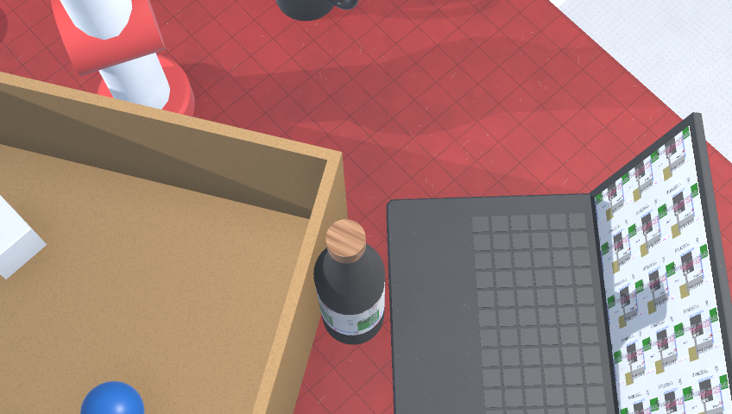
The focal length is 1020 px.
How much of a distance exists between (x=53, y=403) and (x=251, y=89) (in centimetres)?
37.1

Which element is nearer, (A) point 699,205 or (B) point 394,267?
(A) point 699,205

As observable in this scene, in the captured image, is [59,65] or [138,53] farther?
[59,65]

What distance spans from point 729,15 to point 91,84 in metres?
1.390

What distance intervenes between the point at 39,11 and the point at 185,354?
421mm

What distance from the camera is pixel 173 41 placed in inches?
42.85

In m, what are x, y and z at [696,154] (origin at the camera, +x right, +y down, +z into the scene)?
(0.271, -0.043, 0.832)

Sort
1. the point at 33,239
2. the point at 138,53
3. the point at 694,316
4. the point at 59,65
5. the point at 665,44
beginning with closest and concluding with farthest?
the point at 694,316 → the point at 138,53 → the point at 33,239 → the point at 59,65 → the point at 665,44

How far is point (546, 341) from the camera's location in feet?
3.139

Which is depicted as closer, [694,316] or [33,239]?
[694,316]

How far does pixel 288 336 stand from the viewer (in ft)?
2.644

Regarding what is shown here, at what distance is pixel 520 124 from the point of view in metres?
1.049

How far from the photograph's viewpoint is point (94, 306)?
98.4cm

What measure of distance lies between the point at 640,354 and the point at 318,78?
433 millimetres

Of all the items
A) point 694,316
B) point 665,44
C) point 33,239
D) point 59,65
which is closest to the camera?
point 694,316

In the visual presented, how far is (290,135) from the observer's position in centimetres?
104.8

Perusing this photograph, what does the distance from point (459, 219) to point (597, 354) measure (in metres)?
0.184

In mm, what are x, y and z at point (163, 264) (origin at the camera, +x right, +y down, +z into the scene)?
(-199, 56, 998)

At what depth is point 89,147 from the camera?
0.982 metres

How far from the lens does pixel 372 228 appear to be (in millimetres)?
1012

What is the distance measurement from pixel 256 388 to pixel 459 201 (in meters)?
0.269

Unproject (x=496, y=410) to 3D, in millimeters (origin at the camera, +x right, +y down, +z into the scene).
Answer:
(120, 188, 935)

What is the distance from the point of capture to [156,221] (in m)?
1.014
